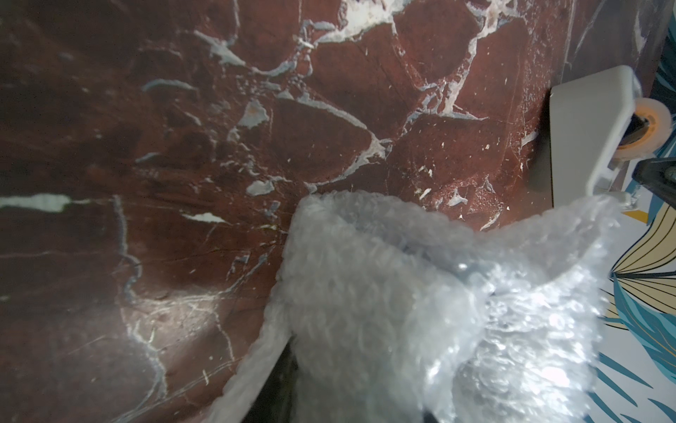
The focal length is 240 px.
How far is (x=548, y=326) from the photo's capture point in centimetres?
9.0

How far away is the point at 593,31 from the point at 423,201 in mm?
281

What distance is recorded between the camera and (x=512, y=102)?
0.207m

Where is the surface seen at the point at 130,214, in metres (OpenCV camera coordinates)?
(-0.083, 0.002, 0.095)

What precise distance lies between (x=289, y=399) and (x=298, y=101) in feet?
0.375

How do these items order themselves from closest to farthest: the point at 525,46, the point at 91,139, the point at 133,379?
1. the point at 91,139
2. the point at 133,379
3. the point at 525,46

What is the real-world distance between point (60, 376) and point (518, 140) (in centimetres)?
33.5

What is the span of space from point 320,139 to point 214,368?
4.97 inches

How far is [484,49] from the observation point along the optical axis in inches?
6.95

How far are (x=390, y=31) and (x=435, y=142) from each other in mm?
74

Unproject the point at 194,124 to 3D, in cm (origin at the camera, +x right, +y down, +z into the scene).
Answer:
(-6.0, -3.4, 10.0)

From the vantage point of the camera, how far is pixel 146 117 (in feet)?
0.301

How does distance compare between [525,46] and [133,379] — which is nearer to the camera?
[133,379]

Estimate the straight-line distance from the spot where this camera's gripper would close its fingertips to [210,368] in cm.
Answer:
7.6

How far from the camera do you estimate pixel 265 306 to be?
131 mm

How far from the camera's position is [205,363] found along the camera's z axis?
0.397 ft

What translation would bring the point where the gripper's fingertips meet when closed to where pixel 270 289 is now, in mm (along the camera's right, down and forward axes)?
(-36, -10, 35)

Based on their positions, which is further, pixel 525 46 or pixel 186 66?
pixel 525 46

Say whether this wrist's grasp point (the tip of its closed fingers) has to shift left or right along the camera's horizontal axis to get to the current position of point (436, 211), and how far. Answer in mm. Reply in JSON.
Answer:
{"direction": "right", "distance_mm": 79}

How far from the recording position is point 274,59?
0.110 meters

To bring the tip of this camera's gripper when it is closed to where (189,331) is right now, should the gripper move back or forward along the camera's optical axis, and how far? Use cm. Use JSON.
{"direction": "forward", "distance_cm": 1.9}

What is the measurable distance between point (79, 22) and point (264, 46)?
0.201 feet

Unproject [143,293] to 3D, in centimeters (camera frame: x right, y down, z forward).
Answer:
(-8.4, 3.4, 10.3)

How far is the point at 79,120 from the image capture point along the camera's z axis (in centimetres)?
8.3

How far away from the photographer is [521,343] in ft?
0.300

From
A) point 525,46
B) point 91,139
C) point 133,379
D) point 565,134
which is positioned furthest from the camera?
point 565,134

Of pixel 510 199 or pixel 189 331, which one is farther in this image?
pixel 510 199
